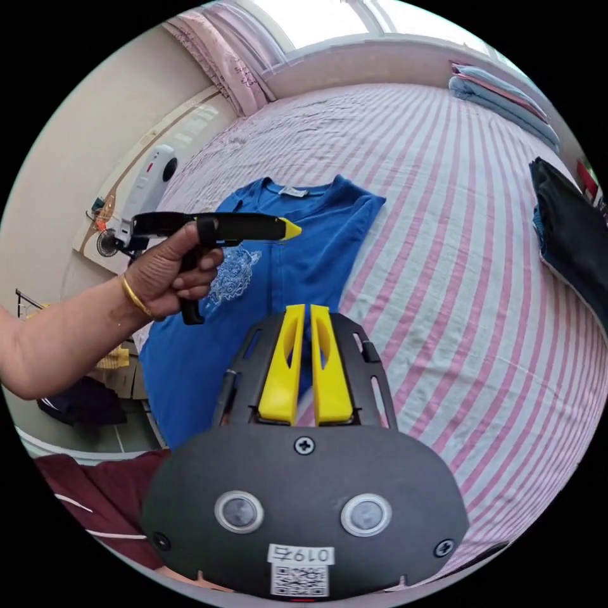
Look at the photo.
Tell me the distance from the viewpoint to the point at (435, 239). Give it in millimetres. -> Estimated at 205 millimetres.
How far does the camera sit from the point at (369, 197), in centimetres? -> 25.1 centimetres, roughly.
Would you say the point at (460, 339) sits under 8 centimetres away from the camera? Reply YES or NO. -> NO
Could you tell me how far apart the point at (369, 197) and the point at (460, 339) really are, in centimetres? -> The distance is about 24.9 centimetres.
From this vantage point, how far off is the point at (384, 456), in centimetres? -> It's roughly 3.9 centimetres from the lens.
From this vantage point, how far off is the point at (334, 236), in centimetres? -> It's roughly 26.7 centimetres from the lens.
